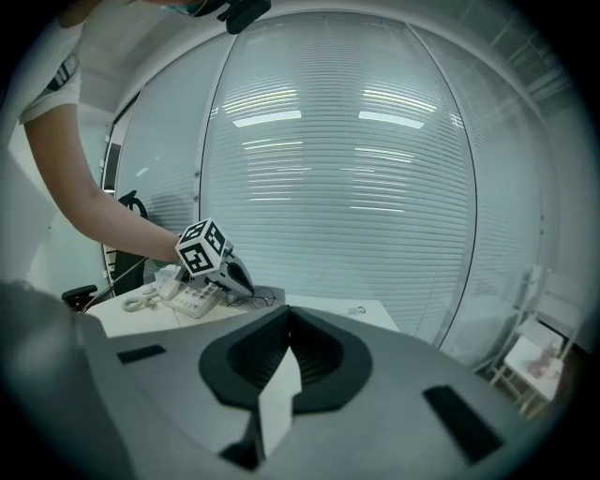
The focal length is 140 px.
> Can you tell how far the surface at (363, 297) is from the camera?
approx. 44.7cm
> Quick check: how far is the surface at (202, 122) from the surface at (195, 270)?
approx. 62.3cm
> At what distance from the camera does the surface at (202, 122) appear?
approx. 43.0cm
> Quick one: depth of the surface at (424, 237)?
approx. 38.0cm
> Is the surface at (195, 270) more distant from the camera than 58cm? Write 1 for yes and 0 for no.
0
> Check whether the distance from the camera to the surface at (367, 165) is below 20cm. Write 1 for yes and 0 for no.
0
